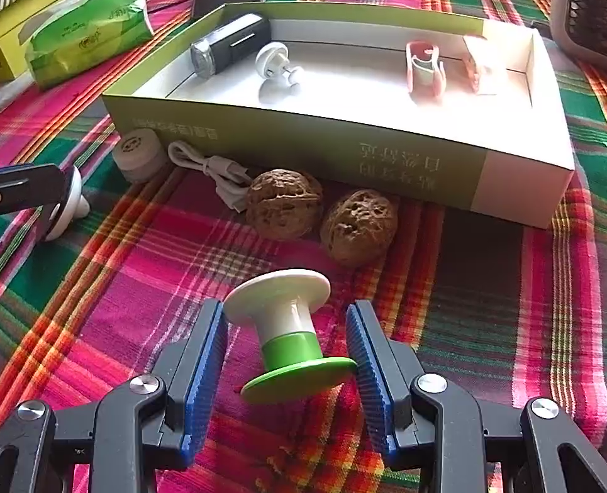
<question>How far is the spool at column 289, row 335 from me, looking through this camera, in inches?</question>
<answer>4.1 in</answer>
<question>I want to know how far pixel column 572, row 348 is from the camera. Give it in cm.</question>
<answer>11.7 cm</answer>
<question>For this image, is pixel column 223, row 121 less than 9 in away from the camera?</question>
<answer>yes</answer>
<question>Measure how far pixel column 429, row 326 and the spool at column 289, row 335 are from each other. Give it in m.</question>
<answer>0.057 m</answer>
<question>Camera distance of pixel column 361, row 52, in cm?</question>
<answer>25.1 cm</answer>
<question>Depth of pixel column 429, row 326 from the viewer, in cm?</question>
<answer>13.3 cm</answer>
